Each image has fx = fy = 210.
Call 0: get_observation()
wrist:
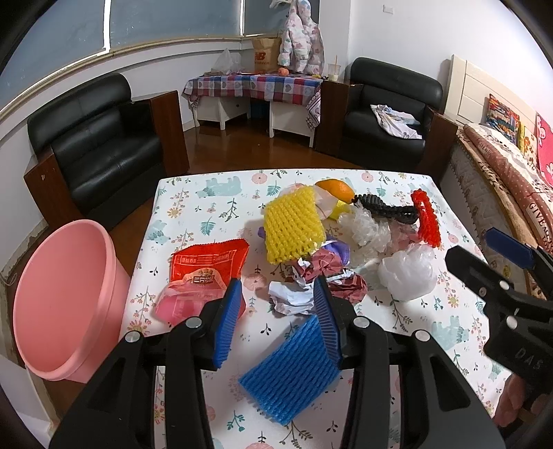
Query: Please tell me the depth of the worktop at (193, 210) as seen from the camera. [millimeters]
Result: The depth at the worktop at (193, 210) is 275 mm.
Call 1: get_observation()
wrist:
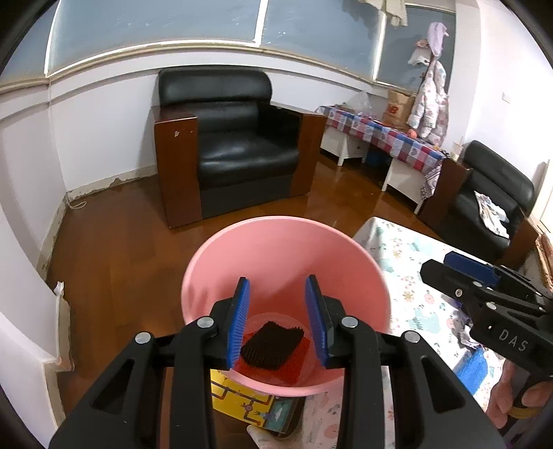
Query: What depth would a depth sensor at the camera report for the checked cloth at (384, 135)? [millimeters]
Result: The depth of the checked cloth at (384, 135) is 1416 mm.
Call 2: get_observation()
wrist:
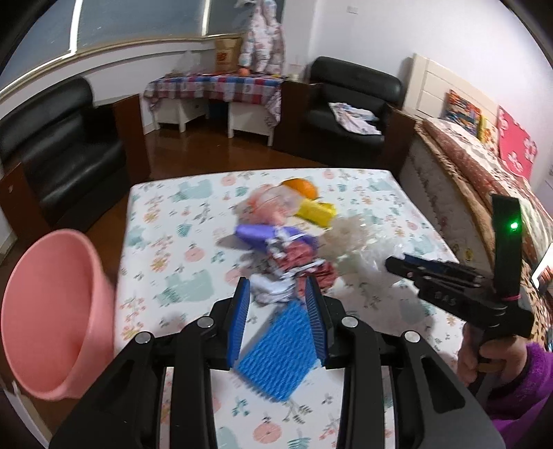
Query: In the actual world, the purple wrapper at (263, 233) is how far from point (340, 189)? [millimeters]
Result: The vector from the purple wrapper at (263, 233) to point (340, 189) has a length of 197 mm.
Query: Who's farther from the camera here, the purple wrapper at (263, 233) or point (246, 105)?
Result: Comparing the purple wrapper at (263, 233) with point (246, 105), the object at greater depth is point (246, 105).
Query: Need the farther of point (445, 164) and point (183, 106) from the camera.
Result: Seen from the camera, of point (445, 164) and point (183, 106) the further one is point (183, 106).
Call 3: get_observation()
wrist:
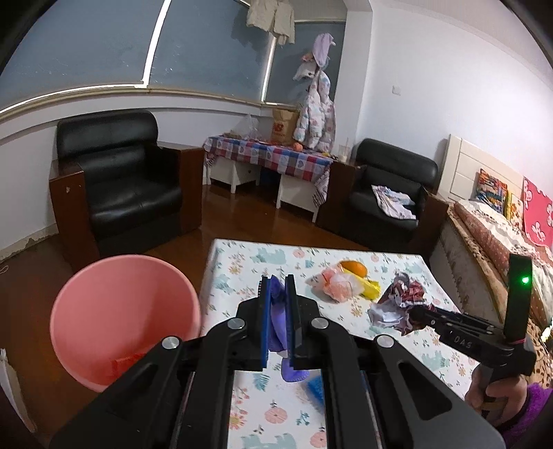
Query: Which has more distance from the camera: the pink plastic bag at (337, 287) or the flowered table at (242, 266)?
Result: Between the flowered table at (242, 266) and the pink plastic bag at (337, 287), the object deeper in the scene is the flowered table.
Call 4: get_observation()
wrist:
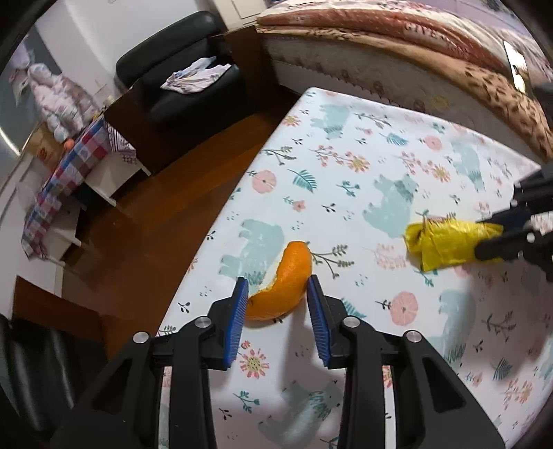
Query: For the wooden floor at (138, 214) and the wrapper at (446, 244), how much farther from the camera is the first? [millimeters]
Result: The offset in depth of the wooden floor at (138, 214) relative to the wrapper at (446, 244) is 912 mm.
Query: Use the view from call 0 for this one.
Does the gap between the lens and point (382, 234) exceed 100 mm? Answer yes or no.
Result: Yes
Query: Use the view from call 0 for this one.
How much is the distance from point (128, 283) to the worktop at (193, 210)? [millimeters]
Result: Between point (128, 283) and the worktop at (193, 210), the distance is 131 mm.
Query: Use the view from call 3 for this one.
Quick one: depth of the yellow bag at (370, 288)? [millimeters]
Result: The range from the camera to the yellow bag at (370, 288) is 339 mm.
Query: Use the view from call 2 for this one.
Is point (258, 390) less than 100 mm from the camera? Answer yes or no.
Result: No
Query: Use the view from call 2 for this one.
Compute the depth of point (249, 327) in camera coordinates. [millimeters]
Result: In camera coordinates, point (249, 327) has a depth of 188 mm.
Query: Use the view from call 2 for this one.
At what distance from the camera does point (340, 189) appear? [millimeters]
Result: From the lens, point (340, 189) is about 368 mm away.
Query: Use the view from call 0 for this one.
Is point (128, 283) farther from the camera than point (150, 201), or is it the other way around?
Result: Comparing how far point (128, 283) and point (150, 201) are from the camera, the farther is point (150, 201).
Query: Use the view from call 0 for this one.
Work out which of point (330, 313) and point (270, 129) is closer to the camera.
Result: Of point (270, 129) and point (330, 313), the one nearer the lens is point (330, 313).
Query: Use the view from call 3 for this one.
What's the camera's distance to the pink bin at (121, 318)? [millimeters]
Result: The z-distance from the camera to the pink bin at (121, 318) is 277 mm.
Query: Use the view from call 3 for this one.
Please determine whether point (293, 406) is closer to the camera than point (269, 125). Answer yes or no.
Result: Yes
